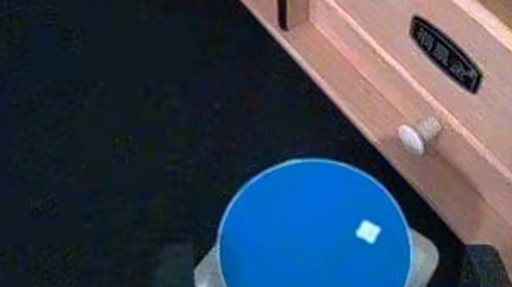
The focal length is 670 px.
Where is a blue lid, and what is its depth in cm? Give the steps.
Position in the image: (314, 236)
Edge pixels: (219, 253), (409, 253)
Span in pixels = 409 - 219 = 190 px
Actual span ≈ 5.2 cm
Depth = focal length × actual span / span in pixels = 670 × 5.2 / 190 = 18.3 cm
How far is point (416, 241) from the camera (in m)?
0.20
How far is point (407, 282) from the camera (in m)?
0.18
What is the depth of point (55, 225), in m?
0.24
